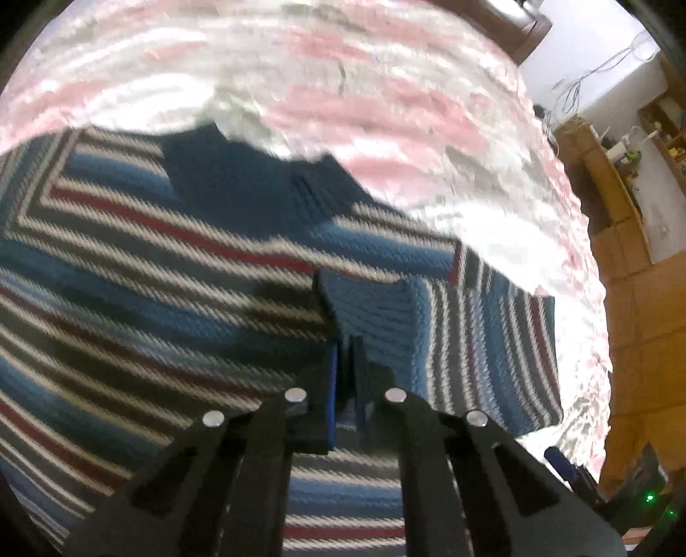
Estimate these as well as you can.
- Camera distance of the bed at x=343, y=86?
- Roughly 28.9 cm from the viewpoint.
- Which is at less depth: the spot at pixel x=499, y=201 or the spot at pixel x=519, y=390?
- The spot at pixel x=519, y=390 is closest.
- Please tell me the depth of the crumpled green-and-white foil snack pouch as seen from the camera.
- I can't spot any crumpled green-and-white foil snack pouch.
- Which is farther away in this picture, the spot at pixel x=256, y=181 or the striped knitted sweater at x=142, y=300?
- The spot at pixel x=256, y=181, it's more distant.
